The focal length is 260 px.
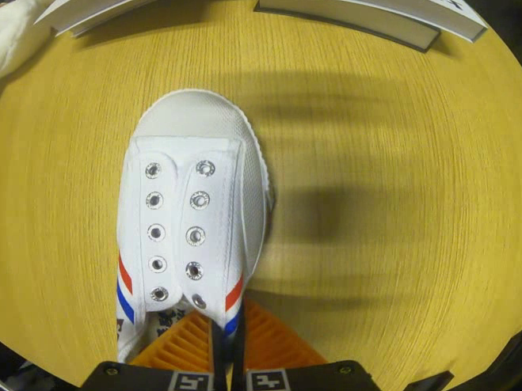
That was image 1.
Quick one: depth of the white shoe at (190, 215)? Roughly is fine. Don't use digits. one hundred twenty millimetres
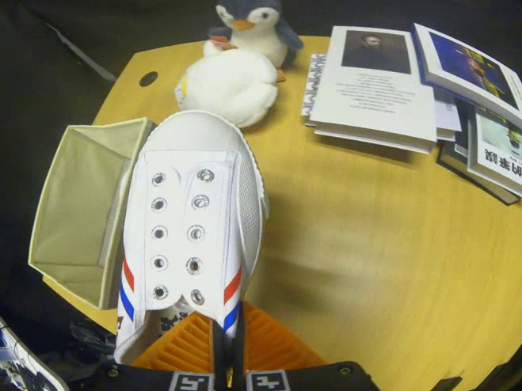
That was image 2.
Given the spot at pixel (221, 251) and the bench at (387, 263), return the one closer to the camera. the spot at pixel (221, 251)
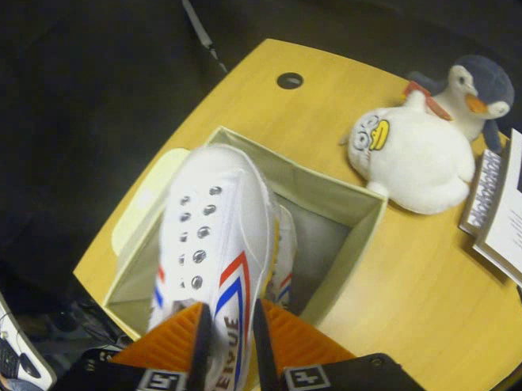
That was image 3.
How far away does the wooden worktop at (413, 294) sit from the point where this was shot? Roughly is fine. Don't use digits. three hundred twenty-seven millimetres
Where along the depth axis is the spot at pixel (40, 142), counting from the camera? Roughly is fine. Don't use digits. five hundred thirty-one millimetres
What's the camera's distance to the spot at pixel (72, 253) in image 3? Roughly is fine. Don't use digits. eight hundred sixty-nine millimetres
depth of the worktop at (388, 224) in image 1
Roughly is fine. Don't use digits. one hundred seventy-three millimetres
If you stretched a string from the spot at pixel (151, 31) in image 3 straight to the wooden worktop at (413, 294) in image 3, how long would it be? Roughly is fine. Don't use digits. nine hundred sixty-four millimetres
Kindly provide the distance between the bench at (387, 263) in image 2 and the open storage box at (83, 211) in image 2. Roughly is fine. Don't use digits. five hundred thirteen millimetres
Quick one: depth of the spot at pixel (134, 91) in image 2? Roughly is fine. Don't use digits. five hundred seventy-six millimetres
